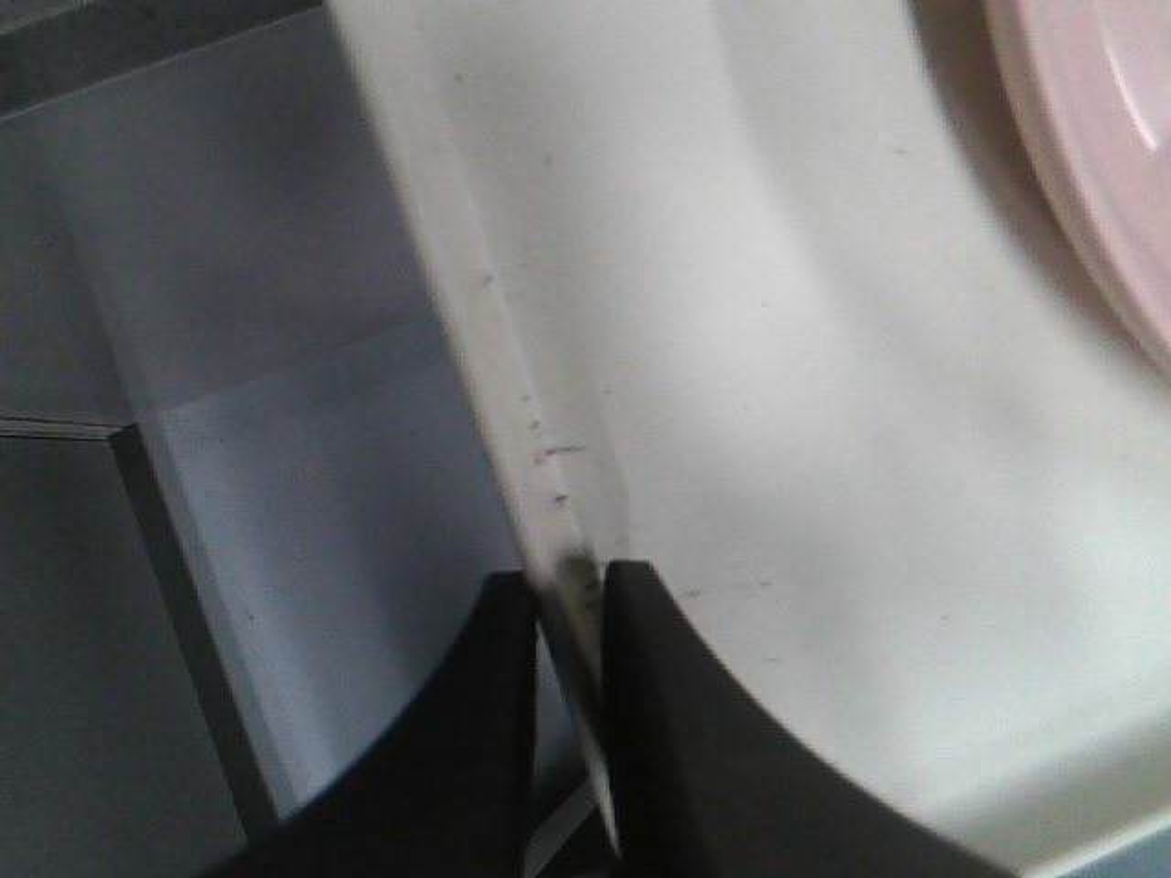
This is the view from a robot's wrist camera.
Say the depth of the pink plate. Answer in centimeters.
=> 13.2 cm
